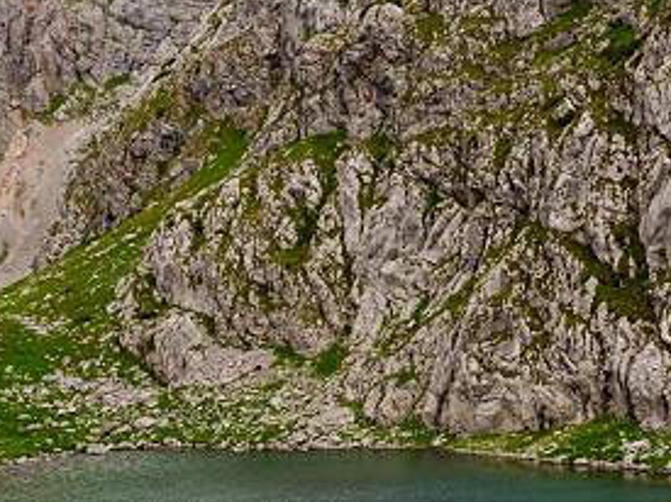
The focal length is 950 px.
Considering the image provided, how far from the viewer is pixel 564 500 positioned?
68288 mm

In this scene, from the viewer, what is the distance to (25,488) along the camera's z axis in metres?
78.9

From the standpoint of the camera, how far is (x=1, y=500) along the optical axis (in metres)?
73.0

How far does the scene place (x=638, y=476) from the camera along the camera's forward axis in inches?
3054

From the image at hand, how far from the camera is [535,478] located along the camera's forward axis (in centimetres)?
7865

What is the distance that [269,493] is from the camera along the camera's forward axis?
75647mm

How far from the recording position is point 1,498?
74.1 meters

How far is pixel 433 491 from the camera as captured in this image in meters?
74.4
